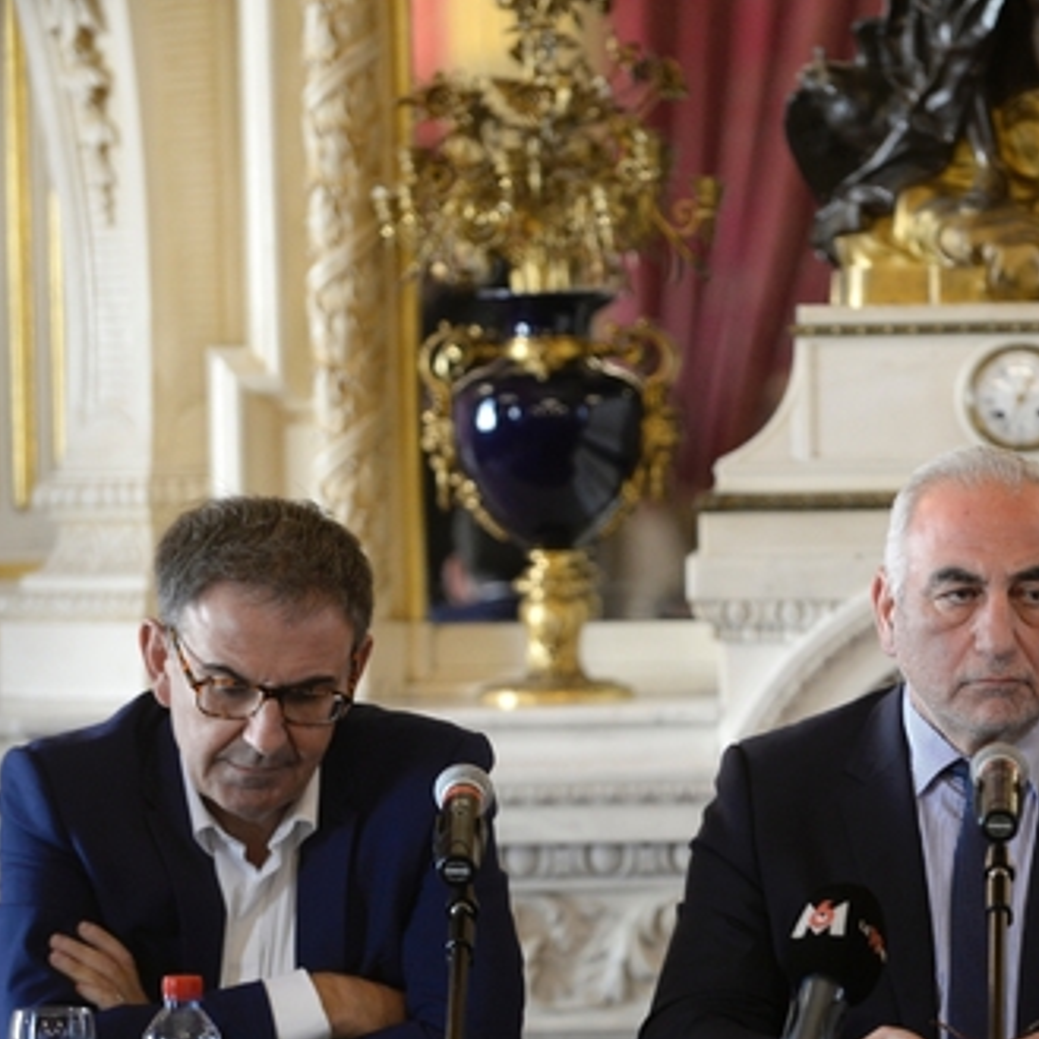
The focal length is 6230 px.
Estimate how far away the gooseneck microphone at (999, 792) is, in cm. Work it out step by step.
Edge pixels: (995, 742), (1007, 842)
Real size parallel to the image plane ≈ 9.6 cm
Size in pixels = √((1007 − 995)² + (842 − 742)²) = 101 px
Depth = focal length × real size / size in pixels = 6230 × 9.6 / 101 = 592.2 cm
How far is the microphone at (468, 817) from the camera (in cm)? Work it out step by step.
Edge pixels: (464, 764), (464, 884)
Real size parallel to the image plane ≈ 11.8 cm
Size in pixels = 884 − 764 = 120 px
Depth = focal length × real size / size in pixels = 6230 × 11.8 / 120 = 612.6 cm
